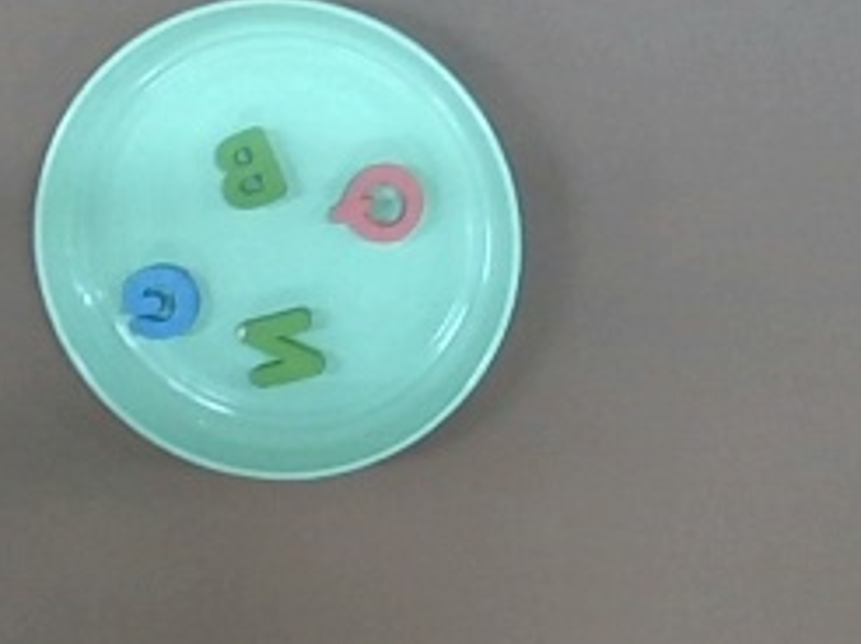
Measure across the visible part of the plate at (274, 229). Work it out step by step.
Actual size ≈ 19.7 cm
Opposite edges: (36, 238), (519, 238)
Size in pixels = 519 − 36 = 483 px
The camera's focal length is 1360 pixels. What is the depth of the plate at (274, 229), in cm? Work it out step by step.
Distance from the camera = focal length × actual size / size in pixels = 1360 × 19.7 / 483 = 55.5 cm
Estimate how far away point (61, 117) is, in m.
0.567
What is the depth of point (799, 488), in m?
0.585
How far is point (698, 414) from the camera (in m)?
0.581
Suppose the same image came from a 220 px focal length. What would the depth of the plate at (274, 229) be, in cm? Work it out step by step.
Distance from the camera = focal length × actual size / size in pixels = 220 × 19.7 / 483 = 9.0 cm
